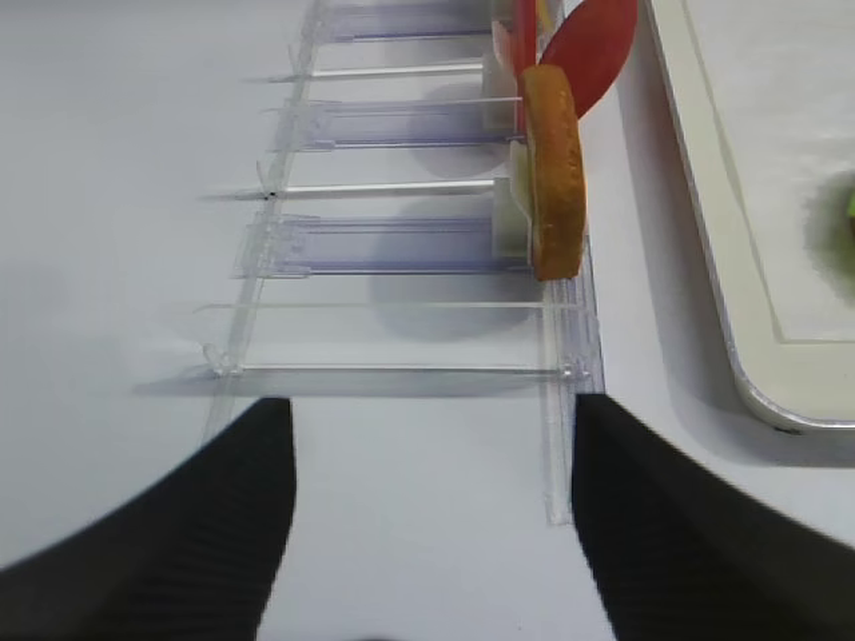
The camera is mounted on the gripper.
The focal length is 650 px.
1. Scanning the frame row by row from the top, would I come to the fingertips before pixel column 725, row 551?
yes
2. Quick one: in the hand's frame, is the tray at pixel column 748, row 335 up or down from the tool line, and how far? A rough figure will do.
down: 6 cm
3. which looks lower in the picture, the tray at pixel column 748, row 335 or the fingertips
the fingertips
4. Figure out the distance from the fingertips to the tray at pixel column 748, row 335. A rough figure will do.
approx 24 cm
